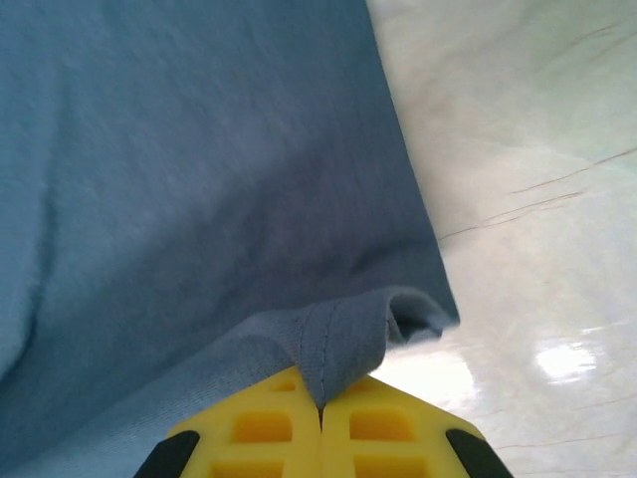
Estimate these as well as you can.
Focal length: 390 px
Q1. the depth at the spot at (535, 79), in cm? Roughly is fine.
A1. 12 cm

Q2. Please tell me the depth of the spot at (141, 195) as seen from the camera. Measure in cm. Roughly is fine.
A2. 16 cm

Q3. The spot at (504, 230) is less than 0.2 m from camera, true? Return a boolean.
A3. True

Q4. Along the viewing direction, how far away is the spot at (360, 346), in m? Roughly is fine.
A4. 0.08 m

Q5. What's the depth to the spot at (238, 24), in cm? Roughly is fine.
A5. 14 cm

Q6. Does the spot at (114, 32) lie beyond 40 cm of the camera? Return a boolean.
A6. False

